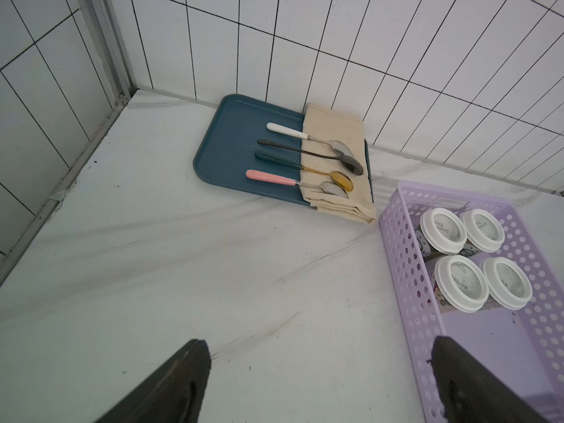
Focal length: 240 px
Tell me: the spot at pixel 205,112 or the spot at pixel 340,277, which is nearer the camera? The spot at pixel 340,277.
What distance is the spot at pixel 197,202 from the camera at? 36.7 cm.
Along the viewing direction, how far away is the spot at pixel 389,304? 33.3 cm.
